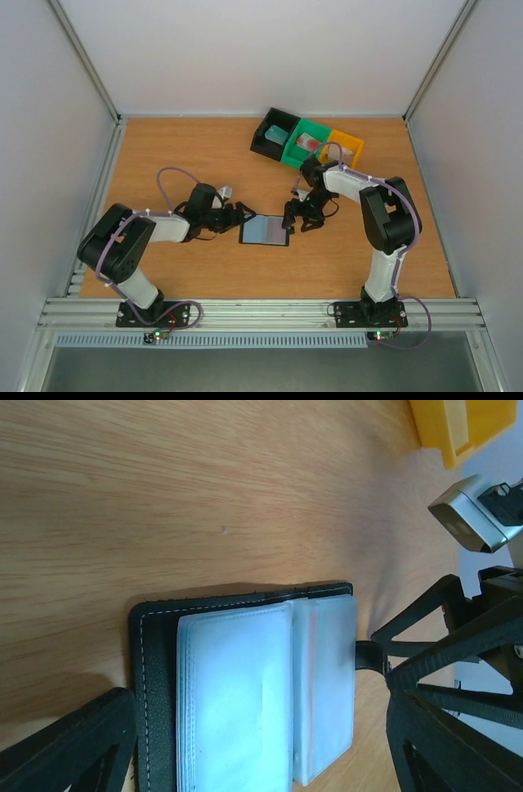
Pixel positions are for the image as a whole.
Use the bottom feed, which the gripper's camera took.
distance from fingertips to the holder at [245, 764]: 1.9 in.
